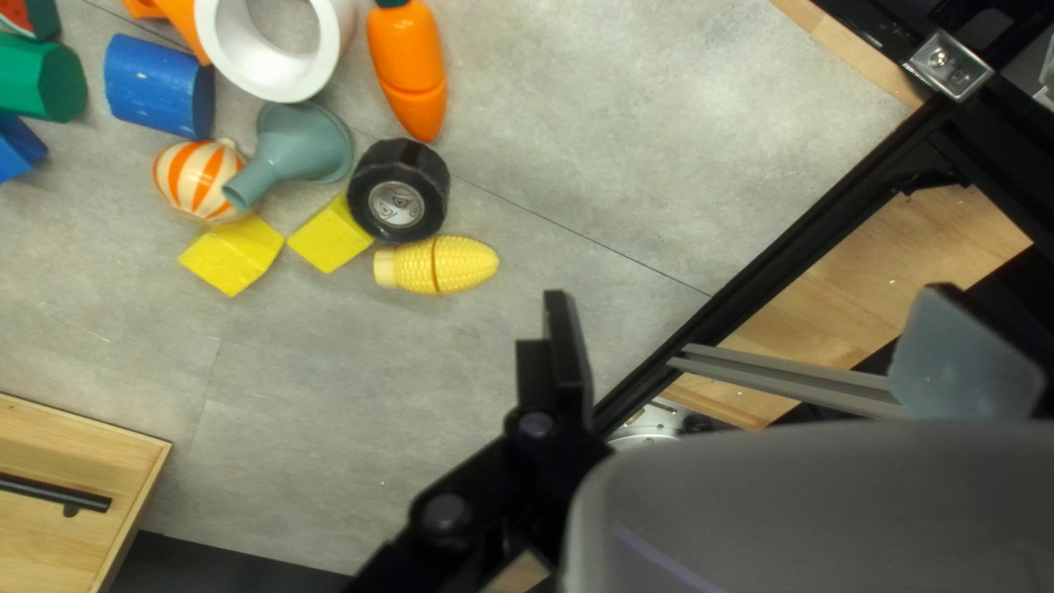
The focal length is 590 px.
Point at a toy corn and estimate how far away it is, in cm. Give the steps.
Position in the image: (437, 265)
Opposite edges: (373, 264), (498, 264)
Span in the image = 498 - 373 = 125 px
Actual span: about 7.9 cm
Depth = focal length * actual span / span in the image = 590 * 7.9 / 125 = 37.3 cm
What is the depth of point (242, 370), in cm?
48.7
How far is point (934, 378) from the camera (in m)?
0.139
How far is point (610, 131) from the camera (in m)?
0.333
